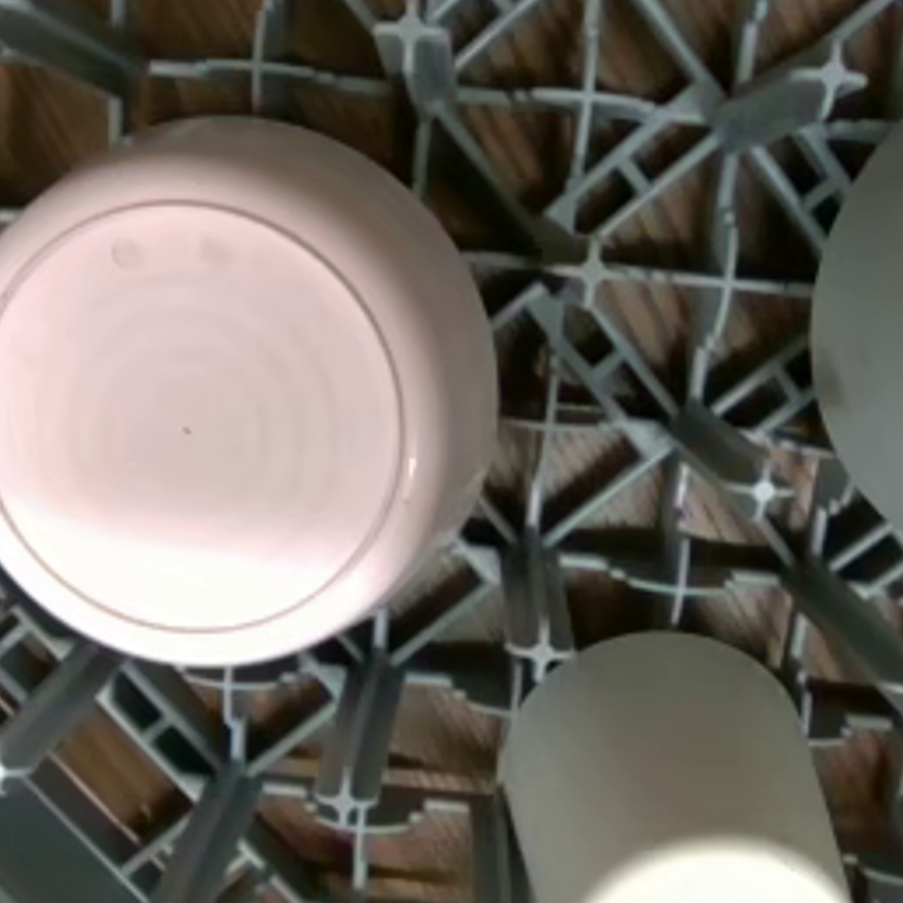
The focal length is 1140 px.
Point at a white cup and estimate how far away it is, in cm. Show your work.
Position in the image: (677, 831)
Opposite edges: (540, 902), (828, 814)
Size in the image = √((828 − 540)² + (902 − 814)²) = 301 px
Real size ≈ 6.0 cm
Depth = focal length × real size ÷ size in the image = 1140 × 6.0 ÷ 301 = 22.7 cm
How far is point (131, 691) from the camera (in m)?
0.315
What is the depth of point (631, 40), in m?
0.263
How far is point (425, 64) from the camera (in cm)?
23.4
